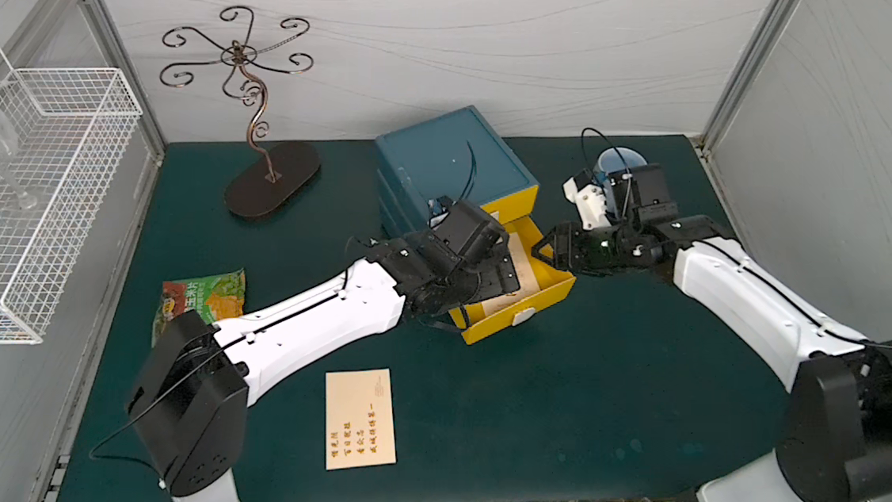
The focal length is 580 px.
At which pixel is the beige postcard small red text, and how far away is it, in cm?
(360, 430), 85.8 cm
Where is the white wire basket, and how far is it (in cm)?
(25, 175), 68.0 cm
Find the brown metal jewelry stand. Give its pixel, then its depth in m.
(265, 189), 1.130 m
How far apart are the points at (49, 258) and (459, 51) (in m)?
0.76
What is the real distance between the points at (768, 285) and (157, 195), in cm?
103.7
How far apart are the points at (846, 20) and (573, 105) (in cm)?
46.8
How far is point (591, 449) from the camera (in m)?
0.84
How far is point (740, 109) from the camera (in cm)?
117.5
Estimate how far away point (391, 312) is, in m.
0.57
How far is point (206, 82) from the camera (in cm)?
85.1
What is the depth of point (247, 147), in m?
1.05
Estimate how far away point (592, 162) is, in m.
1.11
